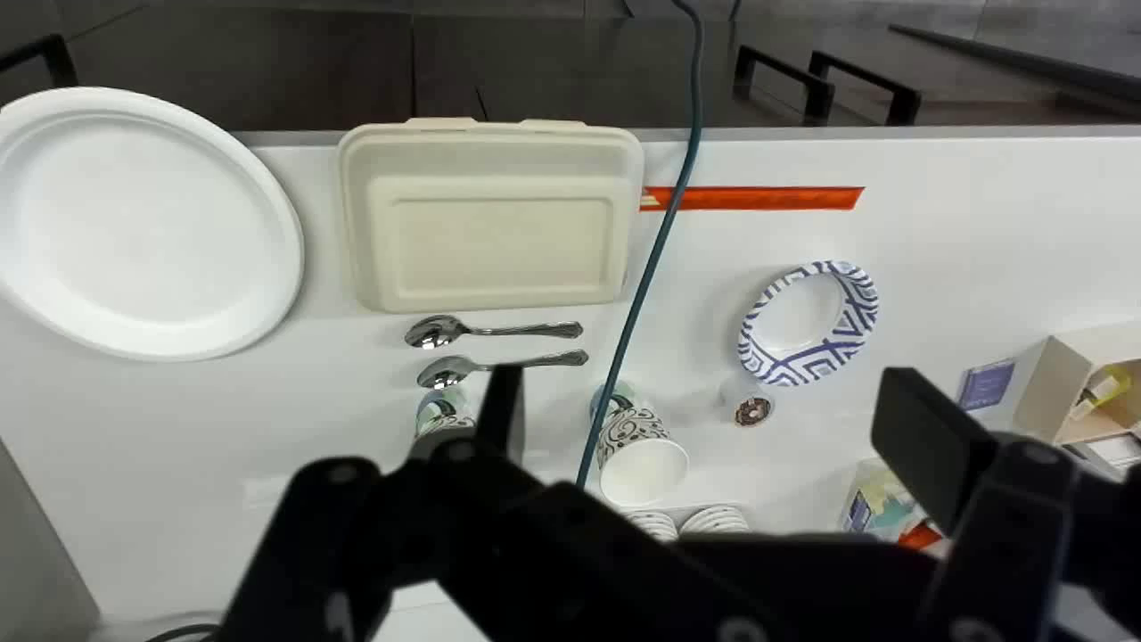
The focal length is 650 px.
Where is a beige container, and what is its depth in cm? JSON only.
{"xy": [495, 218], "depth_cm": 47.4}
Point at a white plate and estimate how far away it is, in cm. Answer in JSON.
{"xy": [148, 228], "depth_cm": 49.7}
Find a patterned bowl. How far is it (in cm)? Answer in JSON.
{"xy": [806, 322], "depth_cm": 68.4}
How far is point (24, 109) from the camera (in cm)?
42.3
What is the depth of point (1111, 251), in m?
0.721
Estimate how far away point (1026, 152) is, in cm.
62.1
